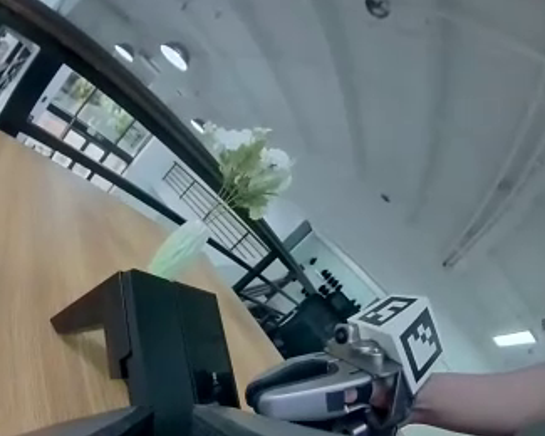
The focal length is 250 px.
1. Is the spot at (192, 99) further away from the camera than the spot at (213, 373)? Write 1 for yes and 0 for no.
1
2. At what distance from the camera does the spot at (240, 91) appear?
5.25 metres
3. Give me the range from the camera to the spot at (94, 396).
0.12 metres
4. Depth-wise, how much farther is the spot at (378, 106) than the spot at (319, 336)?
1.80 metres
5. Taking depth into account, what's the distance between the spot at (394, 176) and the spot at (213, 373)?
5.00 metres
